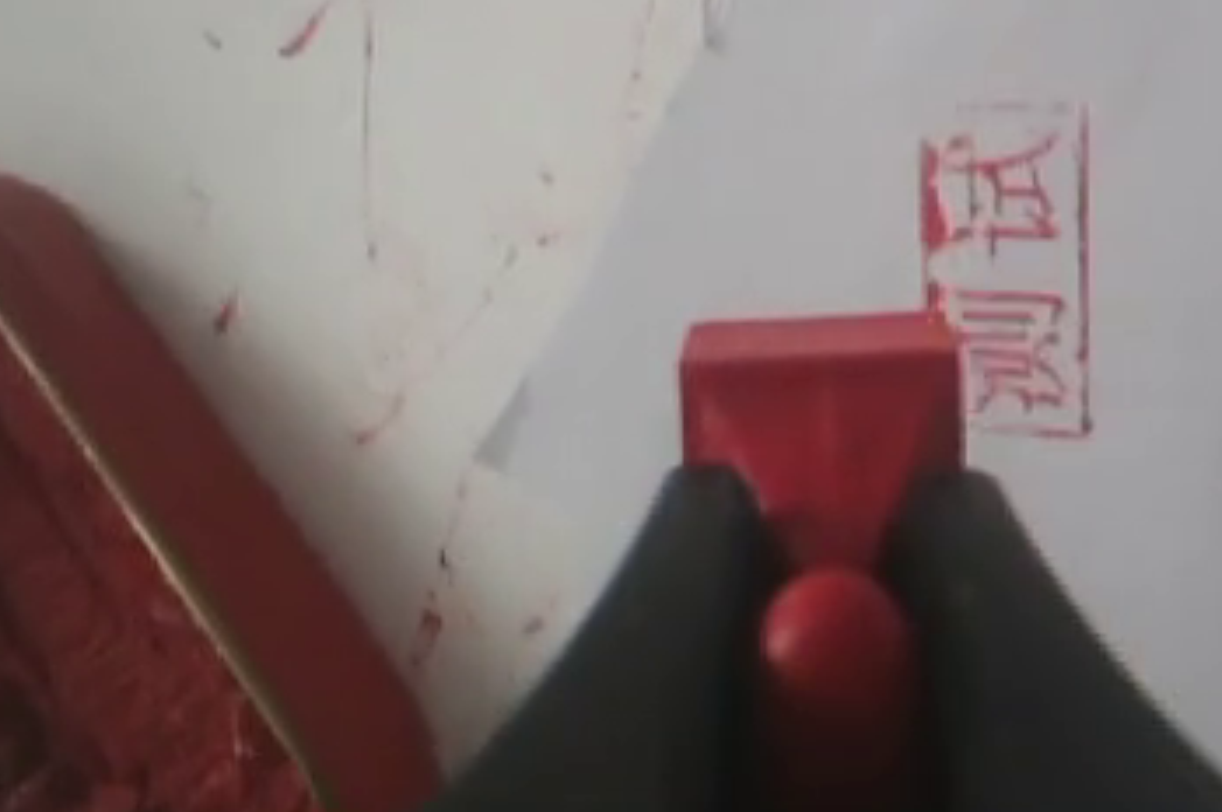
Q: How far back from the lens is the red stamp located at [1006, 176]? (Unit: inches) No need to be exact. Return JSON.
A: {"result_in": 8}
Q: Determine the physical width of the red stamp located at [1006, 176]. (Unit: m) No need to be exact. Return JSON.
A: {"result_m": 0.02}
